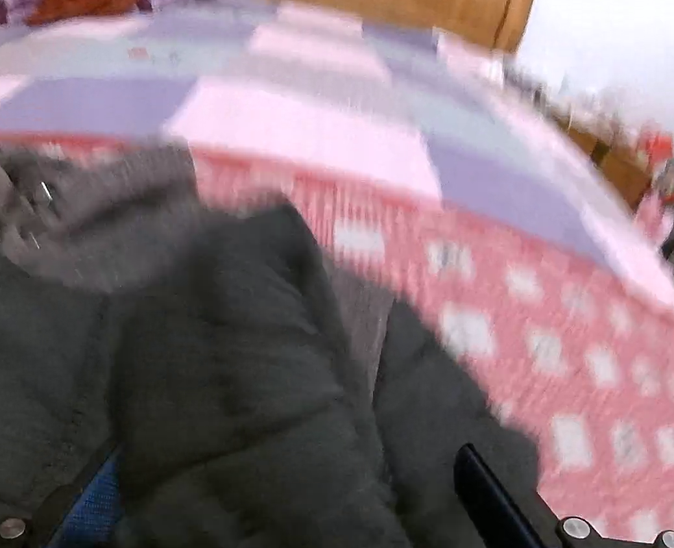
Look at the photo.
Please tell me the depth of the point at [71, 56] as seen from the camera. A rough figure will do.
The camera is 0.53 meters from the point at [71, 56].

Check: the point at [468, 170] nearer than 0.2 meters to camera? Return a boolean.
False

